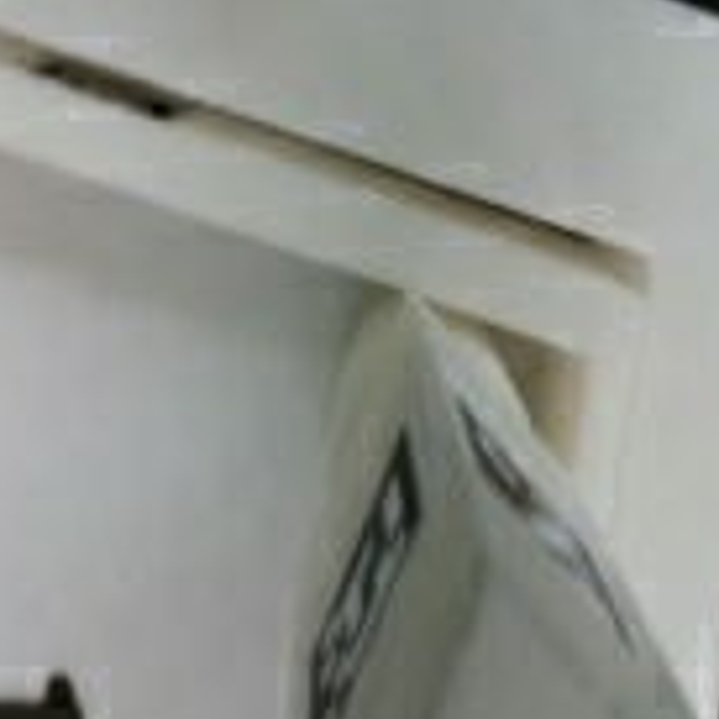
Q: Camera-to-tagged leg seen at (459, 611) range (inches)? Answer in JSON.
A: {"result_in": 2.3}
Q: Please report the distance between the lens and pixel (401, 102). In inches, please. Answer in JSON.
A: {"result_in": 4.5}
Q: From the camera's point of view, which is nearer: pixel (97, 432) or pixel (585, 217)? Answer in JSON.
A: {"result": "pixel (585, 217)"}
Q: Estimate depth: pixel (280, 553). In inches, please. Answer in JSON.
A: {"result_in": 5.9}
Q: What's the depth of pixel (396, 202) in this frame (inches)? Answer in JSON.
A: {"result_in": 4.6}
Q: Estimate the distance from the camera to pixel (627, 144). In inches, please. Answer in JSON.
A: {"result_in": 4.6}
